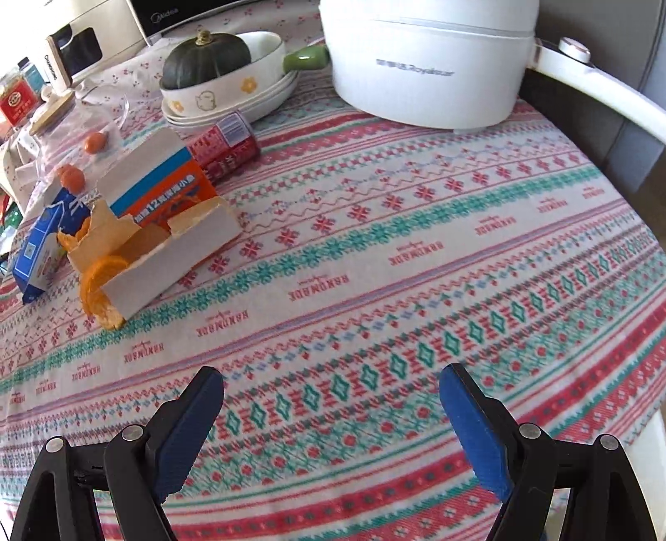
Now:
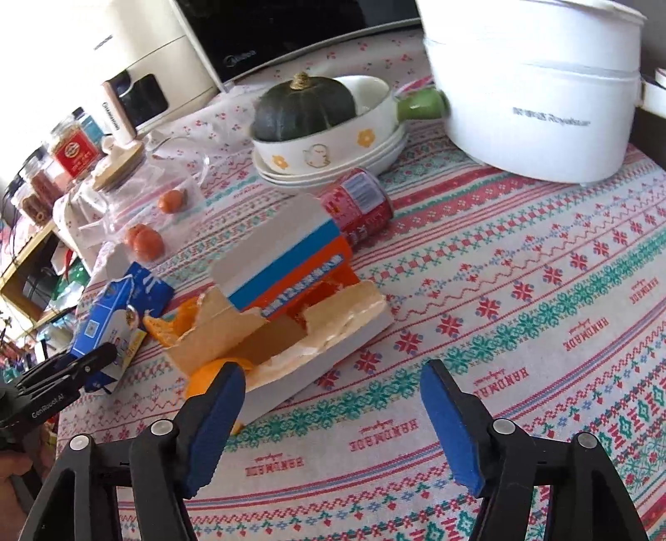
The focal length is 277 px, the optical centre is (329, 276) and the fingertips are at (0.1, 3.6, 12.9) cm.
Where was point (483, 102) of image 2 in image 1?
[358, 56]
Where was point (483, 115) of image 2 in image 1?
[359, 67]
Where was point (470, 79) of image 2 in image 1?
[346, 35]
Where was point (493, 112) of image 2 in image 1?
[367, 64]
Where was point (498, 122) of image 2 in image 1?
[372, 73]
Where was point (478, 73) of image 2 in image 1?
[354, 31]
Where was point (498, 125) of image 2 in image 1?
[372, 76]
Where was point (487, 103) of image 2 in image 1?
[361, 56]
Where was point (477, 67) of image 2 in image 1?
[352, 25]
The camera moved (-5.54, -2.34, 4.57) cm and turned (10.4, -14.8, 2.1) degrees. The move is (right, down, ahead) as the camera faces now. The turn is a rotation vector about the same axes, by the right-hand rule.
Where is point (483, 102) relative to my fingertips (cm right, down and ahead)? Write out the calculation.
In image 1: (358, 56)
Lens distortion: too large to triangulate
Estimated depth ≈ 16.7 cm
Right of the camera ≈ 12.6 cm
Down from the camera ≈ -14.2 cm
Offset = (right, down, depth) − fingertips = (12.6, -14.2, 16.7) − (0.1, 3.6, 12.9) = (12.5, -17.8, 3.8) cm
Between the fingers? no
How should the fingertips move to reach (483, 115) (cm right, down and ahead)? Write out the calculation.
In image 1: (359, 67)
Lens distortion: too large to triangulate
Estimated depth ≈ 17.7 cm
Right of the camera ≈ 12.9 cm
Down from the camera ≈ -13.5 cm
Offset = (right, down, depth) − fingertips = (12.9, -13.5, 17.7) − (0.1, 3.6, 12.9) = (12.8, -17.1, 4.8) cm
Between the fingers? no
